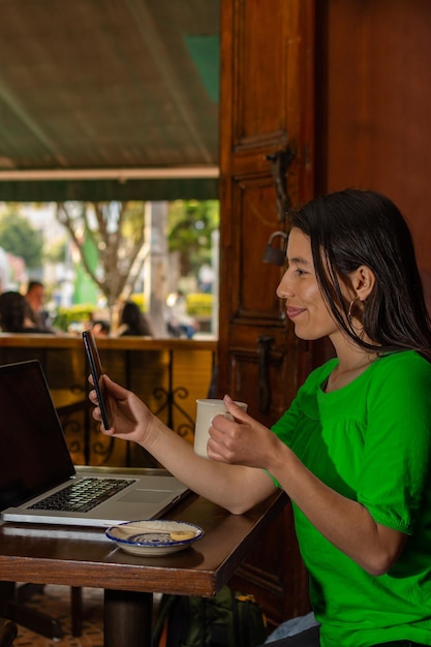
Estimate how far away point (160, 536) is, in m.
1.569
